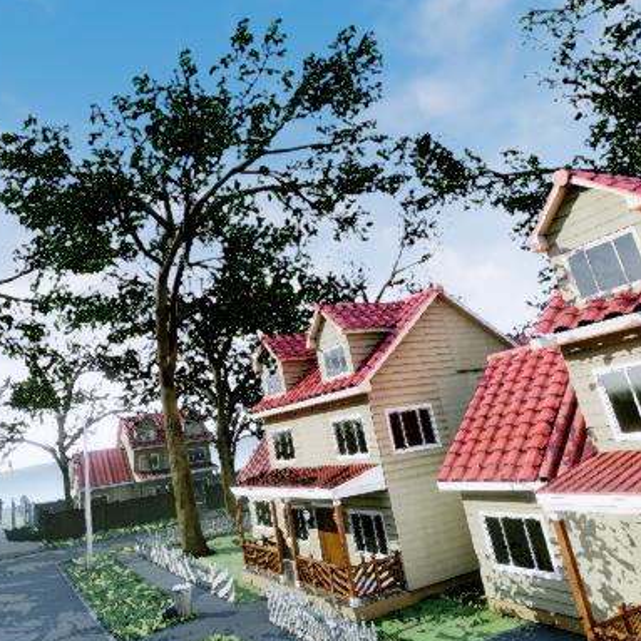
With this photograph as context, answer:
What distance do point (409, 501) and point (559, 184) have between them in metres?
10.8

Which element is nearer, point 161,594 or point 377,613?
point 377,613

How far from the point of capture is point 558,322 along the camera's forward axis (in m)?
12.2

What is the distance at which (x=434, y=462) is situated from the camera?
752 inches

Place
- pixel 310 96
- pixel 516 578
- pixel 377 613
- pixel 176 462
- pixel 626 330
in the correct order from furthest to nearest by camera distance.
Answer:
1. pixel 310 96
2. pixel 176 462
3. pixel 377 613
4. pixel 516 578
5. pixel 626 330

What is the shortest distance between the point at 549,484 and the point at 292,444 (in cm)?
1313

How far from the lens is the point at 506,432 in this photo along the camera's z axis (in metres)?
15.8

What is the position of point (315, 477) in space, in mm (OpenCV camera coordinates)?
(-353, 5204, 19116)

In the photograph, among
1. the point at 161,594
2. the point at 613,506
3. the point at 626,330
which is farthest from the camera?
the point at 161,594

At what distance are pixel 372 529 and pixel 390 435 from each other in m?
3.09

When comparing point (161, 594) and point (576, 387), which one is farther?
point (161, 594)

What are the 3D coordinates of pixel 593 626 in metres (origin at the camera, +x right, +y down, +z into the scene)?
(4.47, 5.08, 10.63)

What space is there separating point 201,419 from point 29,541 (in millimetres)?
18100

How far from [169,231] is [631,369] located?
2923cm

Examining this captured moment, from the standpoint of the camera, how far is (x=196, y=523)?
2923 cm

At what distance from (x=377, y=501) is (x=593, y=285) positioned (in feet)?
32.3

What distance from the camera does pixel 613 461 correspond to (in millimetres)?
11322

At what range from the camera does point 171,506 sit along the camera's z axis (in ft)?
162

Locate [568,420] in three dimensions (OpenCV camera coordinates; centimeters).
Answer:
(583, 231, 1447)

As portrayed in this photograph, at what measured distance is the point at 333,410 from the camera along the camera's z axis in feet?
66.0

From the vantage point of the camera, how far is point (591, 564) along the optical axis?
13.6 m

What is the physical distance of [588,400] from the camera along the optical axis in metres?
12.2

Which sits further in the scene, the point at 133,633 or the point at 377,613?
the point at 133,633
